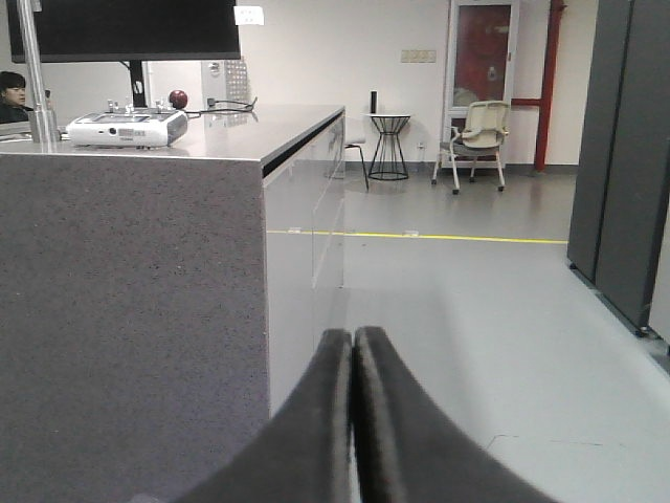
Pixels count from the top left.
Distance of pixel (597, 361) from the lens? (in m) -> Somewhere near 2.03m.
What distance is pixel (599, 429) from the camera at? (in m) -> 1.64m.
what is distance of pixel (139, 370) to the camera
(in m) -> It's 0.88m away.
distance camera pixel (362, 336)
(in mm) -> Maybe 110mm.
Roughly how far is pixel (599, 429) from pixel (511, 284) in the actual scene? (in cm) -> Straight line: 121cm.
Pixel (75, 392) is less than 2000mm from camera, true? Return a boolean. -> True
